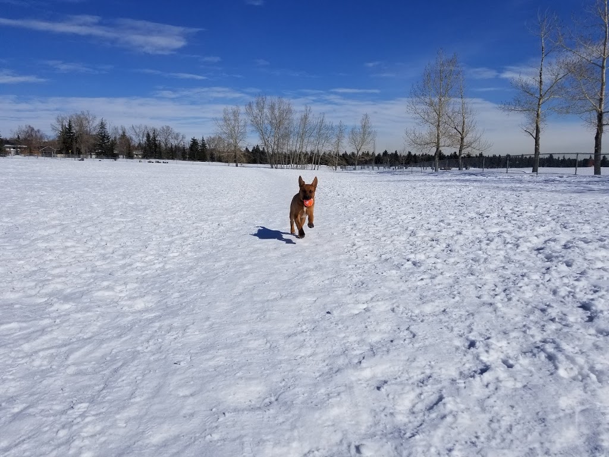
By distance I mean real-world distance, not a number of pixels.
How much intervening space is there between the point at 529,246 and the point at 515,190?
1186 cm

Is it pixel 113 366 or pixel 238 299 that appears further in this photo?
pixel 238 299

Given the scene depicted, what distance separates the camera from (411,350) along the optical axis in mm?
3271

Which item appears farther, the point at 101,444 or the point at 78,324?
the point at 78,324

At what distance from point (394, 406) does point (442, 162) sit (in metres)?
44.5

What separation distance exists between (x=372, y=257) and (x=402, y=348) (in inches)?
116

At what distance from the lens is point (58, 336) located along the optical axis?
3738mm

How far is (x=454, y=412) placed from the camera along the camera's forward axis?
2480 millimetres

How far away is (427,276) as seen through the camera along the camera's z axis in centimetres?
512

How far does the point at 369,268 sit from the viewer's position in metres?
5.64

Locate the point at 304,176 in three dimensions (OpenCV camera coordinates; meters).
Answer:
(-0.03, -6.09, 41.12)

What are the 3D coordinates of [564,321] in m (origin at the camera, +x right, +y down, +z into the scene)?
(2.68, 0.96, 3.62)

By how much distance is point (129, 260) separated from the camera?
6.44m

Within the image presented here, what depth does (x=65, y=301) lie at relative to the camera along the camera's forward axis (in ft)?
15.3

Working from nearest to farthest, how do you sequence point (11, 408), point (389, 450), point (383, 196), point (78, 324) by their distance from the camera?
point (389, 450), point (11, 408), point (78, 324), point (383, 196)

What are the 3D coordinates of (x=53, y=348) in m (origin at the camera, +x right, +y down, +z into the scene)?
(-2.49, 1.19, 3.48)

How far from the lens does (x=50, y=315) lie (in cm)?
425

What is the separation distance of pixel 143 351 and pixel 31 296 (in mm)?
2643

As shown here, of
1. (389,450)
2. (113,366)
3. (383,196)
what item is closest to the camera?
(389,450)

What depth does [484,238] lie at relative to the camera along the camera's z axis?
22.3 feet

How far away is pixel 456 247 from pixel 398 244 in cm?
104

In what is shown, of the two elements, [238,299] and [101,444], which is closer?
[101,444]

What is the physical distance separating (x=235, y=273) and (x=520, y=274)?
13.8 feet
